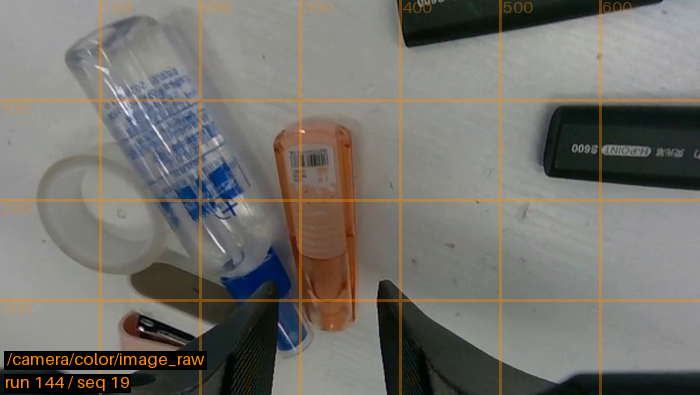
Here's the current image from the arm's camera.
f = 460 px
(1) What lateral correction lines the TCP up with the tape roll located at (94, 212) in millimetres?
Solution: left: 98
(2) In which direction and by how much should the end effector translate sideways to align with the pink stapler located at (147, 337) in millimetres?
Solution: left: 75
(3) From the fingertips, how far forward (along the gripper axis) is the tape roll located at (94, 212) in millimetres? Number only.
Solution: 44
